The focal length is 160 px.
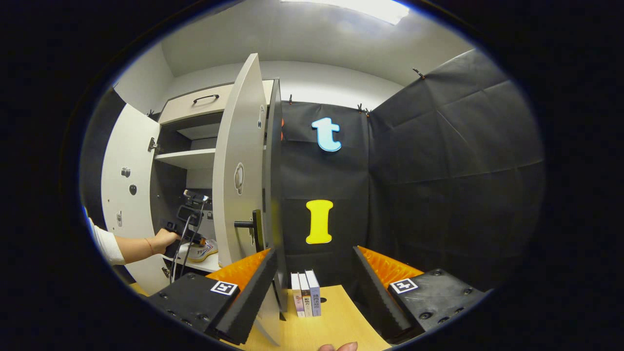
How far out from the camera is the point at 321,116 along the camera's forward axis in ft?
3.578

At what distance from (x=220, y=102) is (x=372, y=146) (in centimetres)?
103.1

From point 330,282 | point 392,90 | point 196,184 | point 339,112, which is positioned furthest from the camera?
point 392,90

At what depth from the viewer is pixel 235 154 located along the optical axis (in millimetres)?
199

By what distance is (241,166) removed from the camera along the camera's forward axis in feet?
0.759

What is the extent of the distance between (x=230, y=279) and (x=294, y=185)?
0.906 metres

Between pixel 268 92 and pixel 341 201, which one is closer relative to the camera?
pixel 268 92

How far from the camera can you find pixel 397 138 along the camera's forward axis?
0.832 metres

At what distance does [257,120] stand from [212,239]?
0.666 metres

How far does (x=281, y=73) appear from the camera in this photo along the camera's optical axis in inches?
52.05

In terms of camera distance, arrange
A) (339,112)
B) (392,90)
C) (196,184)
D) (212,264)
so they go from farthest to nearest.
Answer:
(392,90)
(339,112)
(196,184)
(212,264)

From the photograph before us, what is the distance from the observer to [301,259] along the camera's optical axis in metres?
0.915

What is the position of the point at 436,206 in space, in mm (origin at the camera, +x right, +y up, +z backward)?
(562, -143, -540)

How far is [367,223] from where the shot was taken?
104.8 centimetres

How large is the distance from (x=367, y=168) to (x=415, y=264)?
2.659ft

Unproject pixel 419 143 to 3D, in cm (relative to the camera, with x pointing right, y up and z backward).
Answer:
(55.3, 21.3, -65.7)

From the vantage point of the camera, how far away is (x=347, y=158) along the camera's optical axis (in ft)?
3.545

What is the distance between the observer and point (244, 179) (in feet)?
0.816

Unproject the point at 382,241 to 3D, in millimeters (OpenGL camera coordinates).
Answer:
(459, -464, -882)

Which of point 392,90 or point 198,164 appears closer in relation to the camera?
point 198,164

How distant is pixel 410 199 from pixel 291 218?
2.337ft

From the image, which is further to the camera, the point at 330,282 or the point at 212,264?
the point at 330,282

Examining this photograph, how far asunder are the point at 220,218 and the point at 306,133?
3.220ft
